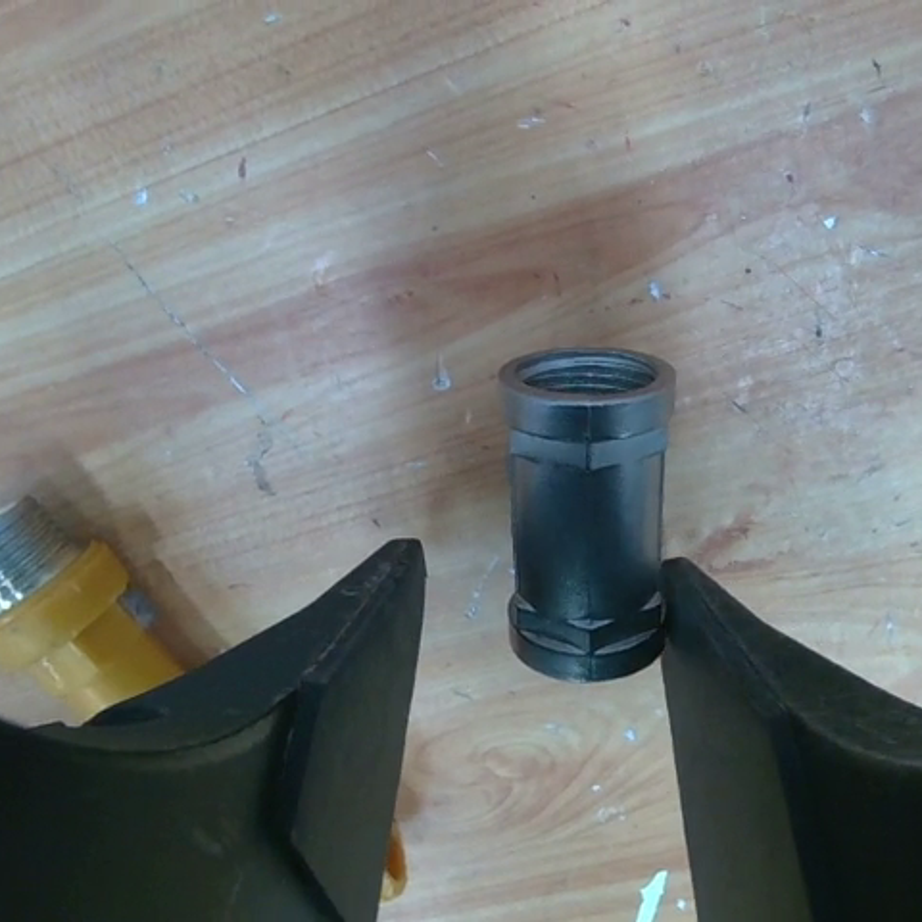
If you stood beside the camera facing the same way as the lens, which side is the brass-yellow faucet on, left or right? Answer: Left.
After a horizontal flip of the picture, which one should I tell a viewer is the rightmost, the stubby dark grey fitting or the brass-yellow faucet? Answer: The brass-yellow faucet.
